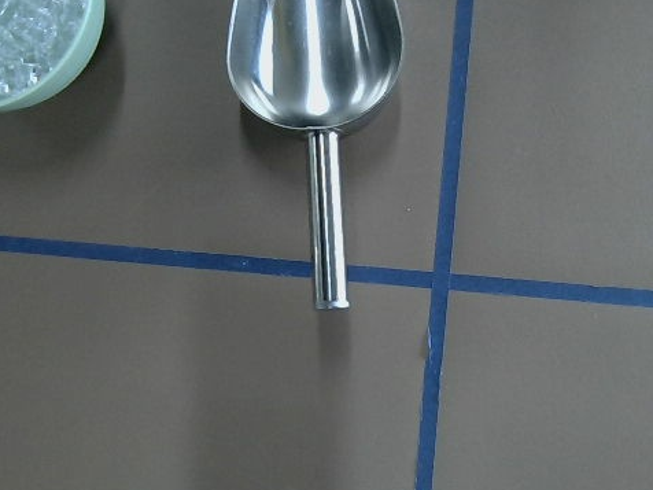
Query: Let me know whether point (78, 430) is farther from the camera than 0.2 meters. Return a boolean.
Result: True
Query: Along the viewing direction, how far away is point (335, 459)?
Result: Approximately 0.376 meters.
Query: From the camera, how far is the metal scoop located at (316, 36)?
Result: Approximately 0.361 meters.
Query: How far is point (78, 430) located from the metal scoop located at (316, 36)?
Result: Approximately 0.276 meters.
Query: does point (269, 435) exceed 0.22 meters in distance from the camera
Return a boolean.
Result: True
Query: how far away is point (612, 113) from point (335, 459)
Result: Approximately 0.261 meters.
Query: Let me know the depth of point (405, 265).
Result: Approximately 0.375 meters.
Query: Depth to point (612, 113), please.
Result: Approximately 0.365 meters.
